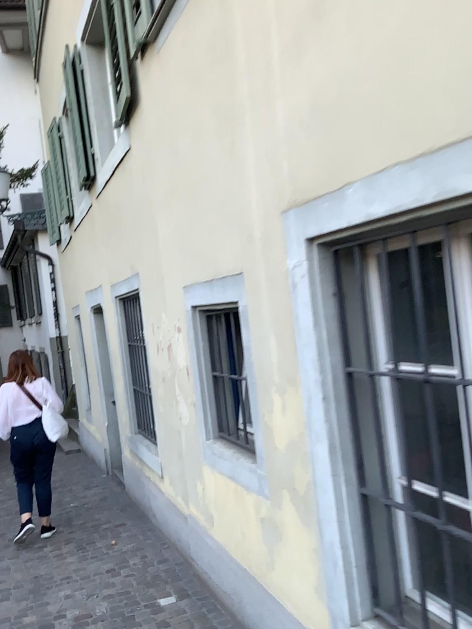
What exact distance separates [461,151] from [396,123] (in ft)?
0.80

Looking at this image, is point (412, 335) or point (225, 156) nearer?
point (412, 335)

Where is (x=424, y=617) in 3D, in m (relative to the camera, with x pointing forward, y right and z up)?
(2.10, 0.61, -0.98)

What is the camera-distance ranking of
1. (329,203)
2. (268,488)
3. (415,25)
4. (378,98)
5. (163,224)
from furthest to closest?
(163,224), (268,488), (329,203), (378,98), (415,25)

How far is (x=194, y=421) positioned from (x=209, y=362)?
1.54 ft

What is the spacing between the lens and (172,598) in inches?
152

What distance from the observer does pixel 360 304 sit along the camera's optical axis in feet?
7.43

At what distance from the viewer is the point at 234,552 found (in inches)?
137

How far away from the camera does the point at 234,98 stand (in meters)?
2.74

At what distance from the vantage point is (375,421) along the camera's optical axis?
7.36ft

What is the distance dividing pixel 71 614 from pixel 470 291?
3.17 metres

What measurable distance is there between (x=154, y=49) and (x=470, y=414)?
294 cm

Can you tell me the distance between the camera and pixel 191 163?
11.1 feet

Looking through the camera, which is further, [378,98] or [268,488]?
[268,488]

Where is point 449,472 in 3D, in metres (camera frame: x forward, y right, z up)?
(2.02, 0.65, -0.49)

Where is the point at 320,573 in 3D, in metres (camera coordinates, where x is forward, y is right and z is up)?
(2.41, 0.31, -0.97)

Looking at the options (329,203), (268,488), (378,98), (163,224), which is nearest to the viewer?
(378,98)

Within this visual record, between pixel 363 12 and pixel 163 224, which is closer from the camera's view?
pixel 363 12

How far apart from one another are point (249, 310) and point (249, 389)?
39 centimetres

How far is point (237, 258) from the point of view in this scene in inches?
114

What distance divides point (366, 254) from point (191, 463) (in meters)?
2.34

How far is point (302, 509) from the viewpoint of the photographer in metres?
2.52

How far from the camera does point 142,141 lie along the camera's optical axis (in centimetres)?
443
